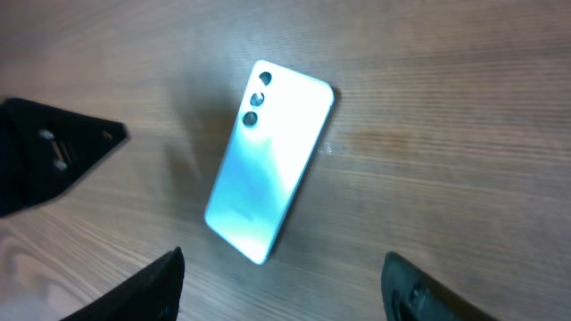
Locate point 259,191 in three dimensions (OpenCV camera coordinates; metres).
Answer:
(-0.018, 0.025, 0.225)

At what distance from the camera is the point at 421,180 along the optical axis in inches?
6.94

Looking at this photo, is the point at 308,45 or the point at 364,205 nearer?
the point at 364,205

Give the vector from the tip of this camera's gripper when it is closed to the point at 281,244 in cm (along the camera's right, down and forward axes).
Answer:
(-0.1, 3.1, 13.0)

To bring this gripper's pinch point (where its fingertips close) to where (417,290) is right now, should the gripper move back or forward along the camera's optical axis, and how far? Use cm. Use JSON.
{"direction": "back", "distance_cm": 2.4}

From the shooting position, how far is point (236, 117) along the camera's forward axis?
0.805 feet

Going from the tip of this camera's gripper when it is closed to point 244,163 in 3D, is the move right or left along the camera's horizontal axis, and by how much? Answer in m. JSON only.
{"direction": "left", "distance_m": 0.031}

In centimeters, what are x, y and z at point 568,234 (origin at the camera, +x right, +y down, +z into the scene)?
(14.3, 3.8, 14.4)

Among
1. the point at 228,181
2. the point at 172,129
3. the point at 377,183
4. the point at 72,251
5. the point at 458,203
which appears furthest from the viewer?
the point at 72,251

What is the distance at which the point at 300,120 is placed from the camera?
0.21 meters

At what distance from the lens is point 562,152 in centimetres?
14.5

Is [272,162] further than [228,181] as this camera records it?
No

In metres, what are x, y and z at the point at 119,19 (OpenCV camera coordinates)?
(-0.187, -0.161, 0.329)

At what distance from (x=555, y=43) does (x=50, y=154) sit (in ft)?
0.93

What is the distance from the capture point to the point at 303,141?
0.679 ft

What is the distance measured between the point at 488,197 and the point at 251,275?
0.18m

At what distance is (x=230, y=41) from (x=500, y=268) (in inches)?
9.80

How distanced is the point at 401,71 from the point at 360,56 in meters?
0.03

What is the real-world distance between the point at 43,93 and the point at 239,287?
1.364 ft

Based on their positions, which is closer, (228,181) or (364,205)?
(364,205)

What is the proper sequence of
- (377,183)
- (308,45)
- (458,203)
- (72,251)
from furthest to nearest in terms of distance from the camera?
1. (72,251)
2. (308,45)
3. (377,183)
4. (458,203)

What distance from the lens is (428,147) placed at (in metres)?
0.17

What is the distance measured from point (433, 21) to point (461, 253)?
139 millimetres

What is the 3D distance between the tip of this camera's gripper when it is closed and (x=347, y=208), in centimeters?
11.3

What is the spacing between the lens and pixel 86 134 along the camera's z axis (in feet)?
0.62

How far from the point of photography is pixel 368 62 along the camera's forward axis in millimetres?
192

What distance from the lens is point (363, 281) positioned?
19.4cm
